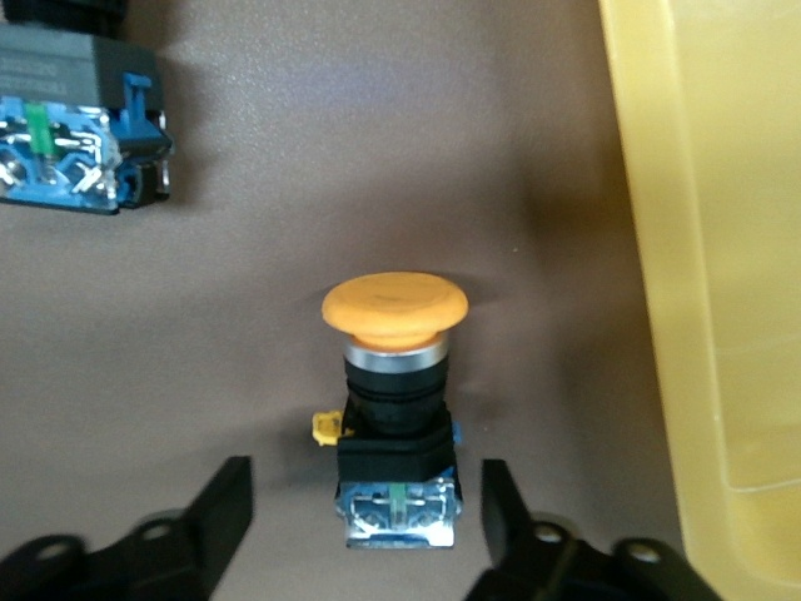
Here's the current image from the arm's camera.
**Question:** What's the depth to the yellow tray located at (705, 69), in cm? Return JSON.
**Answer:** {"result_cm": 12.7}

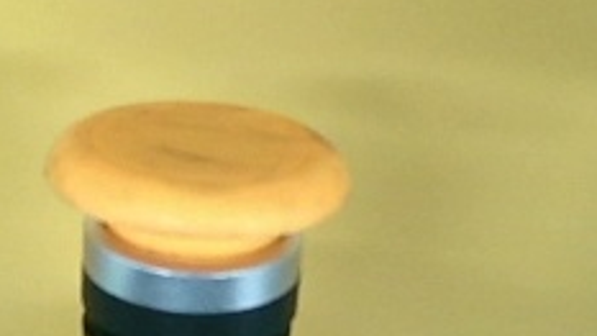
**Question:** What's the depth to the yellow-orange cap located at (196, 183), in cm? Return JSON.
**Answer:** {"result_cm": 12.9}

